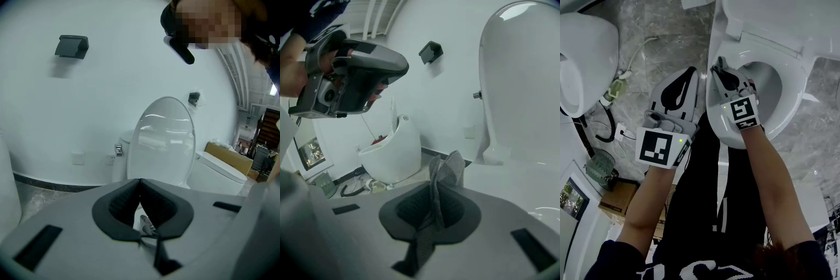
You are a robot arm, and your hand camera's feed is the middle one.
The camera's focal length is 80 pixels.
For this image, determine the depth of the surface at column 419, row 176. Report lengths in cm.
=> Roughly 89.7 cm
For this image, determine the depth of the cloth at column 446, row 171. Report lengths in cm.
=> Roughly 10.2 cm
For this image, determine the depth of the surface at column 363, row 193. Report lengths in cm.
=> Roughly 81.0 cm
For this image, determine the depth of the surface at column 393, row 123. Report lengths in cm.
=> Roughly 75.5 cm
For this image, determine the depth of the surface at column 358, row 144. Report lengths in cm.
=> Roughly 138.6 cm
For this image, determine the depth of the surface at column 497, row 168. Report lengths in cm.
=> Roughly 9.8 cm
